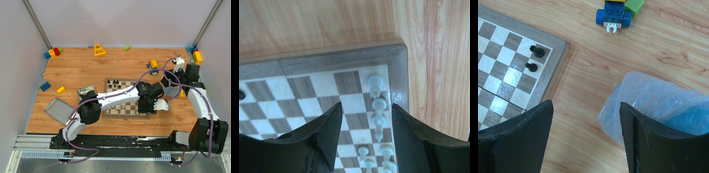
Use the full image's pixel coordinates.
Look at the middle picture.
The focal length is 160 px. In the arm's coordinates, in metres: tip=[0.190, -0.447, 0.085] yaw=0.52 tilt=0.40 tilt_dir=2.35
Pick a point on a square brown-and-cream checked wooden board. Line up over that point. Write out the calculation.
Square brown-and-cream checked wooden board: pixel (339, 59)
Going straight down, the gripper lands at: (370, 86)
Gap right in the image ≈ -0.035 m
Gap up in the image ≈ 0.031 m
Image right, in the arm's axes = (cos(yaw), sin(yaw)) = (cos(0.52), sin(0.52)) = (0.868, 0.497)
Image up, in the arm's axes = (-sin(yaw), cos(yaw)) = (-0.497, 0.868)
Move = gap right * image right + gap up * image up = -0.035 * (0.868, 0.497) + 0.031 * (-0.497, 0.868) = (-0.046, 0.010) m
Goal = tip + move = (0.190, -0.447) + (-0.046, 0.010) = (0.144, -0.437) m
Length of the move = sqrt((-0.046)^2 + 0.010^2) = 0.047 m
Lined up already (within 0.02 m)? 0.047 >= 0.02, so no
